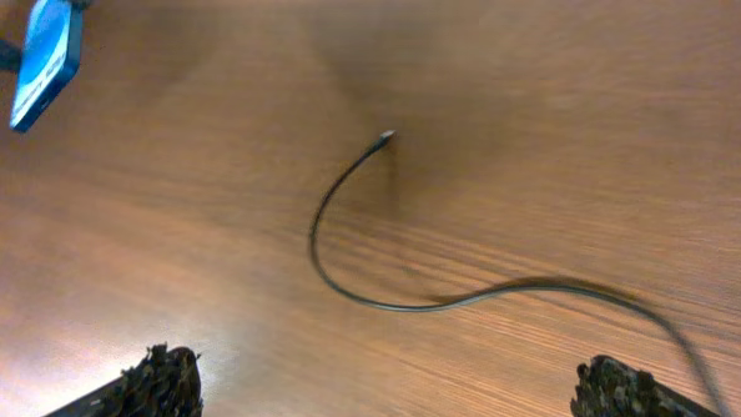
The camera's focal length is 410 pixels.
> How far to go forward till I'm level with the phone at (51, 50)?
224 millimetres
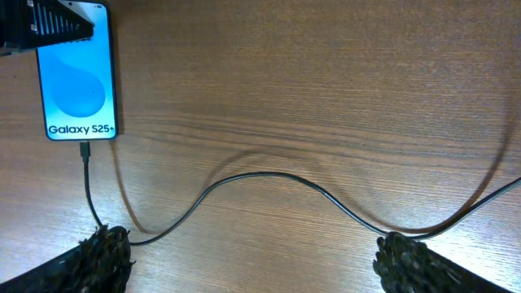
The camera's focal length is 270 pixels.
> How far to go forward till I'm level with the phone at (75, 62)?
249 millimetres
